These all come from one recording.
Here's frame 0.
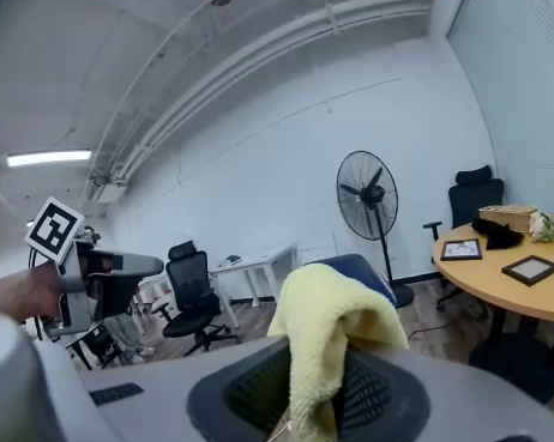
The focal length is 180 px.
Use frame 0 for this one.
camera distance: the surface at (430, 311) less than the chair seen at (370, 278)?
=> No
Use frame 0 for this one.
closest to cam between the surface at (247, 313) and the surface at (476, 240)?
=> The surface at (476, 240)
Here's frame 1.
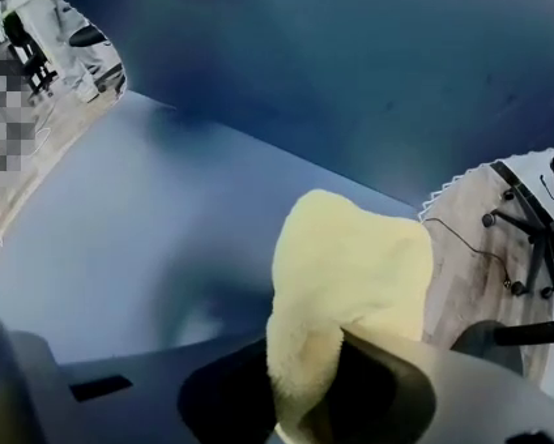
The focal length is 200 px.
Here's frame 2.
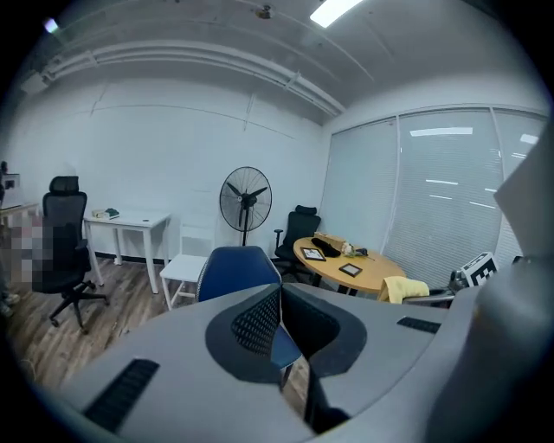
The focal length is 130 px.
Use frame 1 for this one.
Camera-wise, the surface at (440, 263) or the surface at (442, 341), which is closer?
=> The surface at (442, 341)
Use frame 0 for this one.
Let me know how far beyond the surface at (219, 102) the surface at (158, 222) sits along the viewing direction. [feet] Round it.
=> About 3 feet
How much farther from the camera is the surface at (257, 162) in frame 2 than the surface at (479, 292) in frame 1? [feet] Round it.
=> 4 feet
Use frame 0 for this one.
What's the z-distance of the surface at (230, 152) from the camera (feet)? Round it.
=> About 8 feet
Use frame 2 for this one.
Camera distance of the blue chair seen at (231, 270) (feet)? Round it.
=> About 2 feet
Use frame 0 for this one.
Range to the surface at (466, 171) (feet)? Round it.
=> About 4 feet
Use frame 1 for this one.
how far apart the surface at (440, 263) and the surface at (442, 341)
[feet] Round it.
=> About 1 foot
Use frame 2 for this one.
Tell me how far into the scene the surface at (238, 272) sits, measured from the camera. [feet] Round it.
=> About 2 feet
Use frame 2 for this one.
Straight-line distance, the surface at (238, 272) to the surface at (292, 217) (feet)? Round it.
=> About 5 feet
